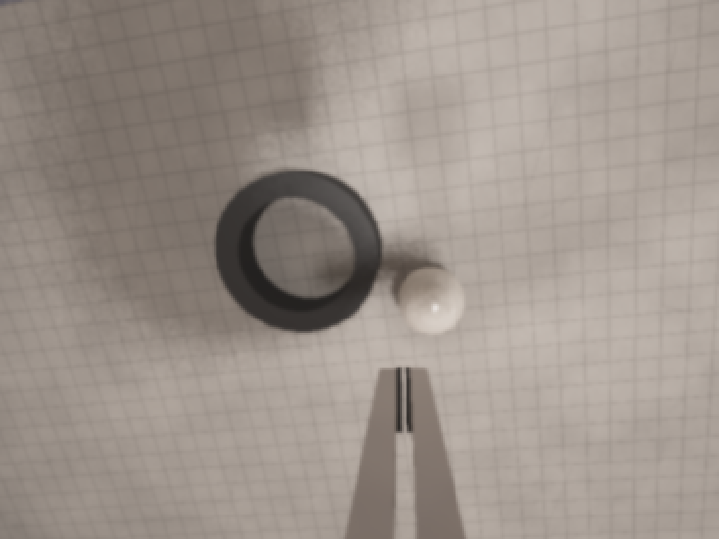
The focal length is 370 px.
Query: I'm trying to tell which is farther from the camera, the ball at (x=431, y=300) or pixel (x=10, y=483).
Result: Pixel (x=10, y=483).
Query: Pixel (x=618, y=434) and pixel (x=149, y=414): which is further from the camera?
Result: Pixel (x=149, y=414).
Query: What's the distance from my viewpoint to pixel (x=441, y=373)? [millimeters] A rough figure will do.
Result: 282 mm.
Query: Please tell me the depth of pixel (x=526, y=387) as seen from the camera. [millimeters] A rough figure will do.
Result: 275 mm.
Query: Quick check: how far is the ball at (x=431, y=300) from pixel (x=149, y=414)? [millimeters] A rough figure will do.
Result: 260 mm.
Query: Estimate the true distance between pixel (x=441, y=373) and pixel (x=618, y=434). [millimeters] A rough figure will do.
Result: 141 mm.
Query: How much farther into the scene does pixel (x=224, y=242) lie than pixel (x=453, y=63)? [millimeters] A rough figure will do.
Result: 36 mm.
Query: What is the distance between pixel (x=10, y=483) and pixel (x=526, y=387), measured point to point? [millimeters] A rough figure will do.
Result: 455 mm.
